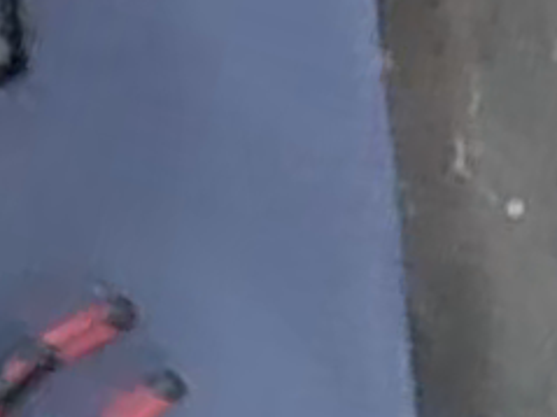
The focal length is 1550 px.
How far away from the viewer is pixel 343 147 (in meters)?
0.67

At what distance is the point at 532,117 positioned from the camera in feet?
4.68

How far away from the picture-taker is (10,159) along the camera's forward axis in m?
0.64

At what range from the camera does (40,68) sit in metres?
0.65

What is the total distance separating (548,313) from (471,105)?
20.3 centimetres

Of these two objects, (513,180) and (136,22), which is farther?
(513,180)

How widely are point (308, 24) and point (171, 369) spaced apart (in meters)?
0.17

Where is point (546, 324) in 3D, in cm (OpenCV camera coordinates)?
(24.5, 10.6, 140.7)

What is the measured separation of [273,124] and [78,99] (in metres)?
0.08

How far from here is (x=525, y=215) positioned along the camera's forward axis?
142.1 centimetres

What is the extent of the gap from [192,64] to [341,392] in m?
0.15

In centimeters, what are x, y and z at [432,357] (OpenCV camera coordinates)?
(13.8, 13.3, 138.0)

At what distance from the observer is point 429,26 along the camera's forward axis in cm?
142.4

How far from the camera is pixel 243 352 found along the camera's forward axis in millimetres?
637

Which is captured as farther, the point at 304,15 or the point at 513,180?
the point at 513,180

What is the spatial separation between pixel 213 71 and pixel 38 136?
7.9 centimetres

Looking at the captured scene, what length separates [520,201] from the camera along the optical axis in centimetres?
142.0

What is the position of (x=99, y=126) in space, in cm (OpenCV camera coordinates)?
(-7.5, -3.4, 64.6)

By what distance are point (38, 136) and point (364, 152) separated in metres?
0.14

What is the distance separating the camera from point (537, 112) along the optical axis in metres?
1.43
